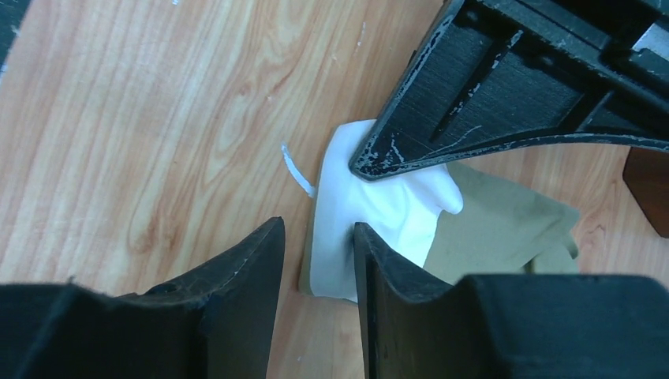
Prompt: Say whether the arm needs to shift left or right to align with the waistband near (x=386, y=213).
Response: That's right.

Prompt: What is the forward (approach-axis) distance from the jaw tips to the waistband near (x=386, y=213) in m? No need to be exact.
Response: 0.01 metres more.

